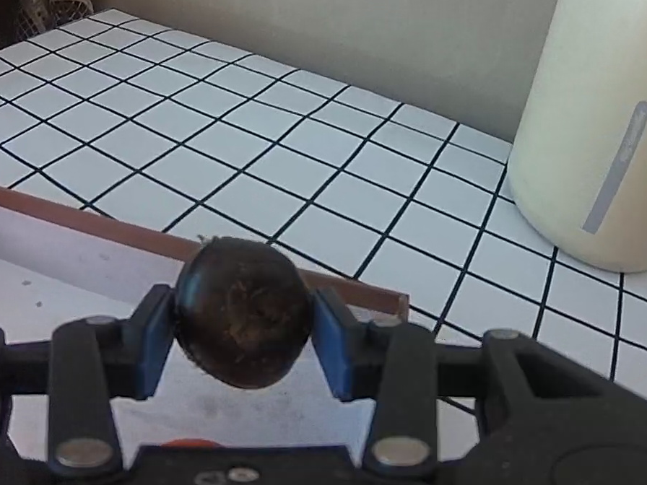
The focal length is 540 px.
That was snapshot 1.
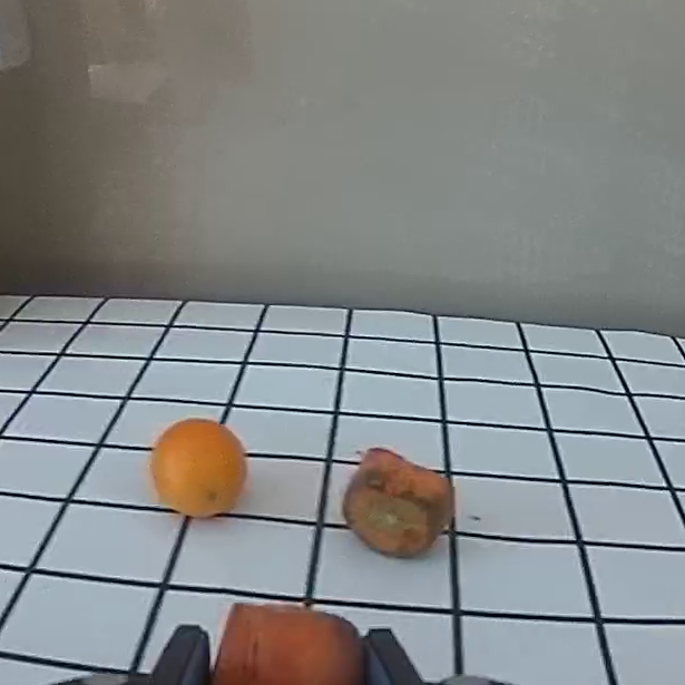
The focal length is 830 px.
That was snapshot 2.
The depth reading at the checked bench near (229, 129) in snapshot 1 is 35.9 cm.
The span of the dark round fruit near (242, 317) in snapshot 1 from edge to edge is 3.5 cm.
